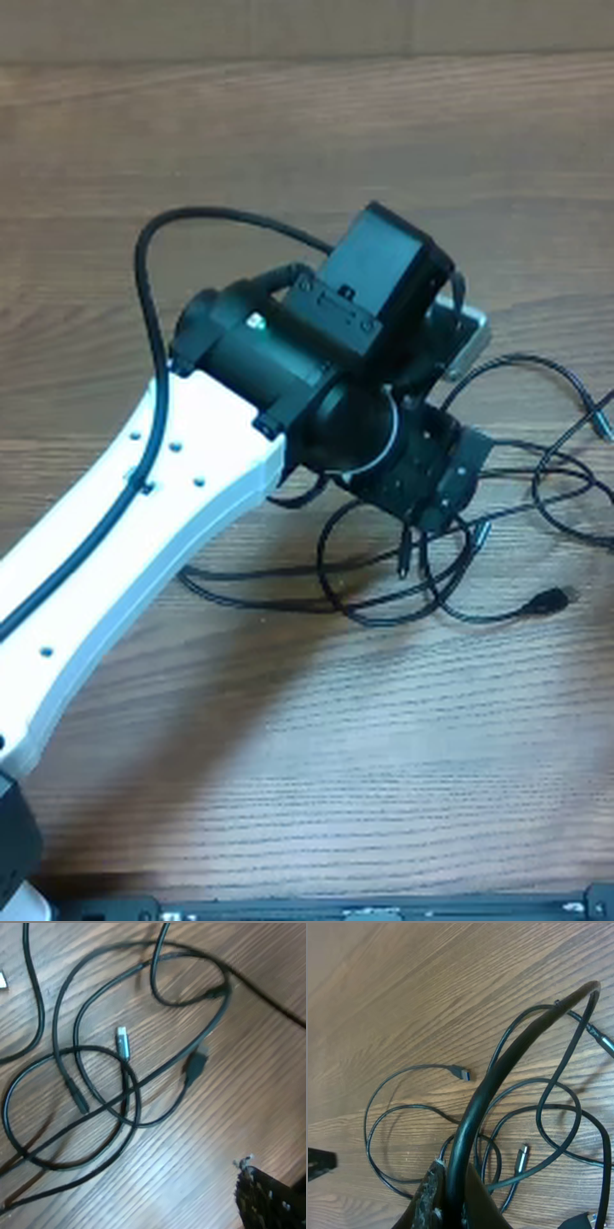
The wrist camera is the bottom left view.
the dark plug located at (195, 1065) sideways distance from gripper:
7.5 centimetres to the right
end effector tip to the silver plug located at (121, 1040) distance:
17.7 centimetres
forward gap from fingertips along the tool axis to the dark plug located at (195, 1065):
18.9 centimetres
